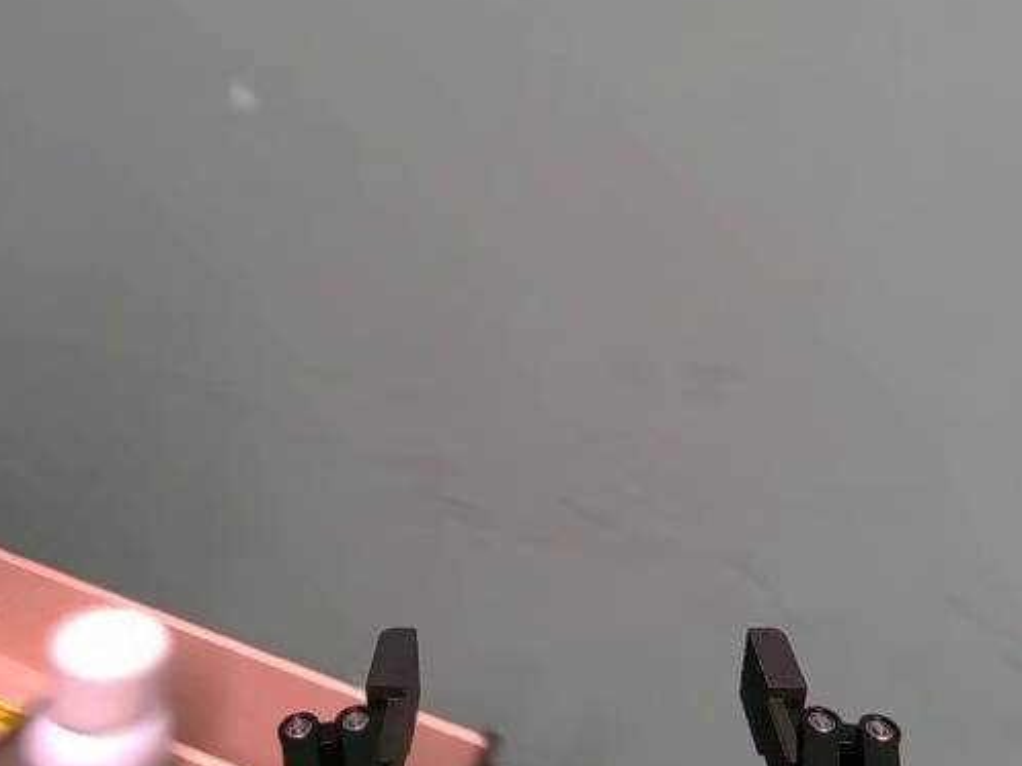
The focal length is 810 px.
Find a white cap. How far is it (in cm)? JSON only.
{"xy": [109, 652], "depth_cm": 25.8}
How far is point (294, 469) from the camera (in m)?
0.517
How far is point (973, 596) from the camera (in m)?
0.438
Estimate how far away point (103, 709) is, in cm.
25.3
